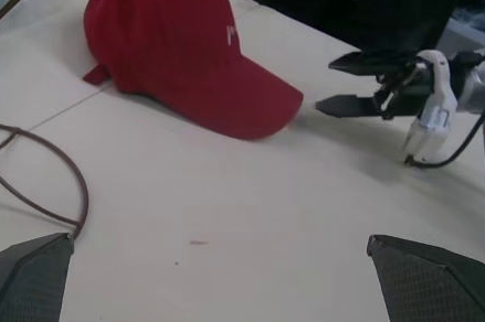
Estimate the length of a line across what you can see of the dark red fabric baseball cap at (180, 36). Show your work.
Real span ≈ 19.3 cm
Edges: (89, 1), (269, 71)
Span in pixels = √((269 − 89)² + (71 − 1)²) = 193 px
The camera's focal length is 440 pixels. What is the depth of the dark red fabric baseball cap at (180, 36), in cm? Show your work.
Depth = focal length × real span / span in pixels = 440 × 19.3 / 193 = 44.0 cm
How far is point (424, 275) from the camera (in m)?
0.08
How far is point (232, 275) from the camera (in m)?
0.28
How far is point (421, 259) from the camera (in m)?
0.08
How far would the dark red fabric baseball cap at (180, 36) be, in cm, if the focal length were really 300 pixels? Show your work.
Depth = focal length × real span / span in pixels = 300 × 19.3 / 193 = 30.0 cm
